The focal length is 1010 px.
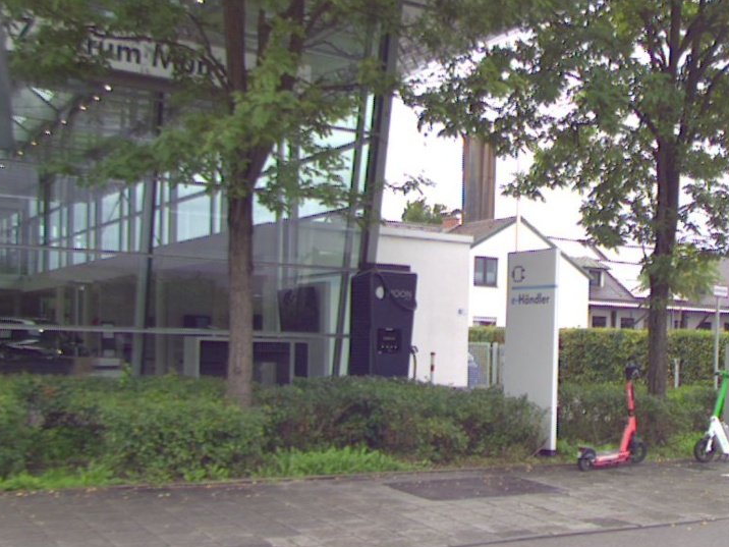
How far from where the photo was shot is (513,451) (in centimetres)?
1192

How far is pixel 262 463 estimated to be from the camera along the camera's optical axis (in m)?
10.7

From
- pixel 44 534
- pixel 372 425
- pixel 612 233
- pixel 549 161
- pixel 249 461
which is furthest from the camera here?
pixel 549 161

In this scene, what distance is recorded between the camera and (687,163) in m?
13.6

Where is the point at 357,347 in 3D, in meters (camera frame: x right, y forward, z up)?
(-0.09, 16.38, -1.17)

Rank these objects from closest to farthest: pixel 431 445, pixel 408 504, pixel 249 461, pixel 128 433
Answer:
pixel 408 504
pixel 128 433
pixel 249 461
pixel 431 445

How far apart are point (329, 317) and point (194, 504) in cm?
941

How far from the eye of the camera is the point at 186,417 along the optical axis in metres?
9.74

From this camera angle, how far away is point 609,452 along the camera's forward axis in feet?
38.0

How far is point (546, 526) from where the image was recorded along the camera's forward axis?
8177 millimetres

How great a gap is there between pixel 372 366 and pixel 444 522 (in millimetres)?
7738

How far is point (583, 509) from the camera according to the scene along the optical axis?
889 cm

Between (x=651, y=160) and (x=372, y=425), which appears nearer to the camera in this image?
(x=372, y=425)

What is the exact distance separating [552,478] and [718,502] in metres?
1.79

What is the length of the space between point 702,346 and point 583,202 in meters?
9.89

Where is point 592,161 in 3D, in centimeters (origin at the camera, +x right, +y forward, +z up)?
(376, 1662, 177)

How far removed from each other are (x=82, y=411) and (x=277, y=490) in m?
2.36

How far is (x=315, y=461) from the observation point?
34.1 ft

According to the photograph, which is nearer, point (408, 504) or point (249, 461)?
point (408, 504)

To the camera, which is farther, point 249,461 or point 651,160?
point 651,160

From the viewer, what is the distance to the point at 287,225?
20031mm

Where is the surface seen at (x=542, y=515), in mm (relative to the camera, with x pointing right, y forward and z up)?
(1542, 8533, -2014)

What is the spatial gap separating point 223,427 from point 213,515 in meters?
1.76
